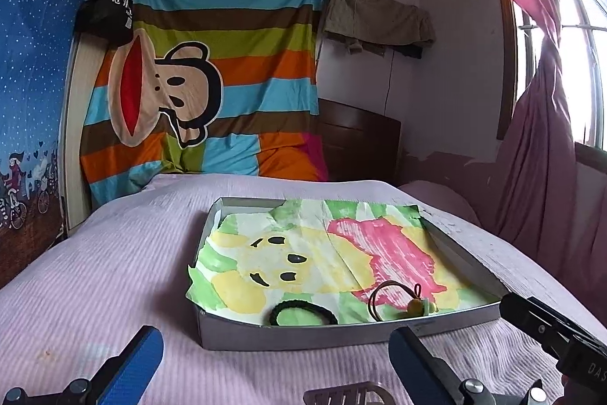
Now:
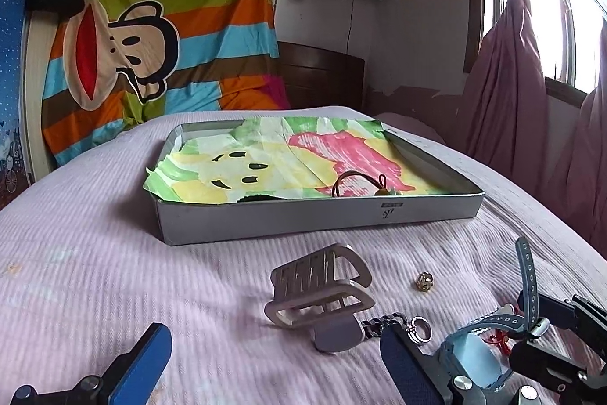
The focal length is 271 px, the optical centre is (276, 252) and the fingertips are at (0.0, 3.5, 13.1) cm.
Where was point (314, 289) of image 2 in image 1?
out of view
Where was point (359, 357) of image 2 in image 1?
out of view
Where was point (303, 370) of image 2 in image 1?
out of view
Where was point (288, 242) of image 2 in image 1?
[321, 357]
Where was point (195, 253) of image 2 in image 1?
[233, 362]
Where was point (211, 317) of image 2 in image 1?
out of view
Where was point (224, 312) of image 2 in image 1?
out of view
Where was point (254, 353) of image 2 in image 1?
out of view
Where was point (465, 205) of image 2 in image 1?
[492, 313]
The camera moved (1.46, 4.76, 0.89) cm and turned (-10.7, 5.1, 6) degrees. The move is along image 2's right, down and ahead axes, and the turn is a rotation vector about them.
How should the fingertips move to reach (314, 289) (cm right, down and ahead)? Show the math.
Match in image 1: out of view, so can't triangulate
Depth: about 13.5 cm
Right of the camera = (x - centre x) * depth / focal length = (314 - 276) * 13.5 / 271 = 1.9 cm
Down from the camera = (y - centre y) * depth / focal length = (289 - 252) * 13.5 / 271 = 1.8 cm
From the fingertips = (right, down, depth) - fingertips = (1.9, 1.8, 13.5) - (0.0, 3.5, 13.1) = (1.9, -1.7, 0.4) cm
If I closed now, would that point be between the fingertips? maybe
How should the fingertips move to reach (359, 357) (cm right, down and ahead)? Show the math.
Match in image 1: out of view, so can't triangulate
Depth: about 14.5 cm
Right of the camera: about 4.9 cm
Down from the camera: about 6.2 cm
From the fingertips = (right, down, depth) - fingertips = (4.9, 6.2, 14.5) - (0.0, 3.5, 13.1) = (4.9, 2.7, 1.4) cm
If I closed now, would that point be between the fingertips? no
